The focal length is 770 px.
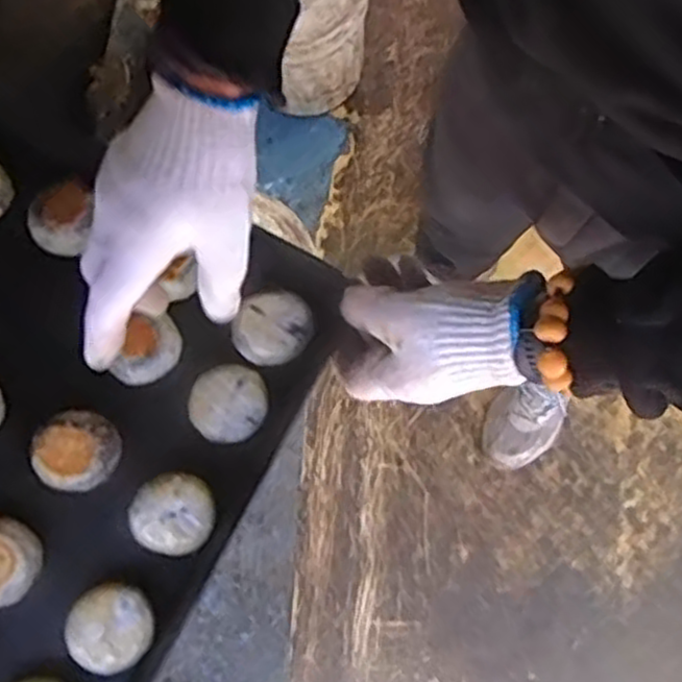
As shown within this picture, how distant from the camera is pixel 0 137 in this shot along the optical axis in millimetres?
593

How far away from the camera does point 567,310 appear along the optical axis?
41.4 centimetres

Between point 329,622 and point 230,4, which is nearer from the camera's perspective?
point 230,4

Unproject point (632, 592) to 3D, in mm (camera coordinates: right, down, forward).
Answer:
(468, 402, 1220)

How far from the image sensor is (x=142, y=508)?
514 mm

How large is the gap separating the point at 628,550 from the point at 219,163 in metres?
1.063

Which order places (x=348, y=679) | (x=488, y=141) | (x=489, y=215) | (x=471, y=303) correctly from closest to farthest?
(x=471, y=303) → (x=488, y=141) → (x=489, y=215) → (x=348, y=679)

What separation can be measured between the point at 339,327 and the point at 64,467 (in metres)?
0.203

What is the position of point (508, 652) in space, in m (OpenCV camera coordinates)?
(0.268, 0.493, 1.229)

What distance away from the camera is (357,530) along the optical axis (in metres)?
1.276

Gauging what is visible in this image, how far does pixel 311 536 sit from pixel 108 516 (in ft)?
2.503

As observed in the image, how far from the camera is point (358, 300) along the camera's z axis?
498mm

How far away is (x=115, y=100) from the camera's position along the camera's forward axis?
23.31 inches

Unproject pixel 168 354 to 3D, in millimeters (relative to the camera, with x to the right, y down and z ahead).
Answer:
(-117, 8, 543)

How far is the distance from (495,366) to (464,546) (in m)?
0.881

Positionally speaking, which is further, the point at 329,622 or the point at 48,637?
the point at 329,622

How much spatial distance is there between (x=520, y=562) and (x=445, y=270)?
1.585 ft

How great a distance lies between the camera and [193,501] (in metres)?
0.520

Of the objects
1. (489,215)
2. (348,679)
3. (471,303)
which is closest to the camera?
(471,303)

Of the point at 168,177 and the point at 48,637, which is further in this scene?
the point at 48,637

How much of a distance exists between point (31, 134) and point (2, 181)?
61mm

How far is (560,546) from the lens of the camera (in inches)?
48.79

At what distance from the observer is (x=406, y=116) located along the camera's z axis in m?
1.404
